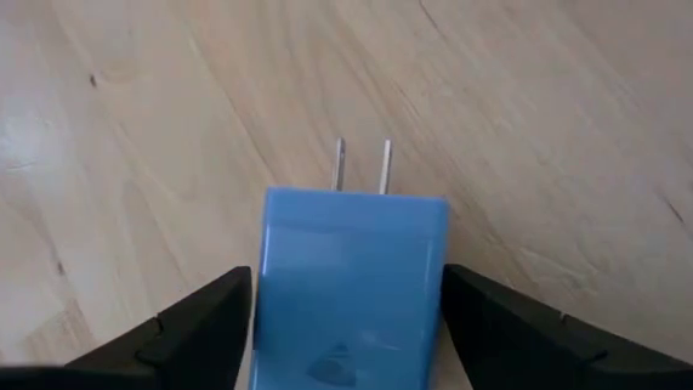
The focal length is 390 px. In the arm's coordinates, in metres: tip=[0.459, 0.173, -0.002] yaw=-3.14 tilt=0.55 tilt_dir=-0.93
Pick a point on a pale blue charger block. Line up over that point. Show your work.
Pale blue charger block: pixel (347, 304)
Going straight down, the gripper lands at: (353, 283)
Offset right in the image ~ 0.004 m
Offset up in the image ~ -0.003 m
Image right, in the arm's axes = (cos(yaw), sin(yaw)) = (cos(-3.14), sin(-3.14)) = (-1.000, -0.002)
Image up, in the arm's axes = (-sin(yaw), cos(yaw)) = (0.002, -1.000)
Move = offset right * image right + offset up * image up = 0.004 * (-1.000, -0.002) + (-0.003) * (0.002, -1.000) = (-0.004, 0.003) m
Goal = tip + move = (0.459, 0.173) + (-0.004, 0.003) = (0.455, 0.176) m
Length of the move = sqrt((-0.004)**2 + 0.003**2) = 0.005 m
Lined up before the move (within 0.02 m)? 0.005 < 0.02, so yes
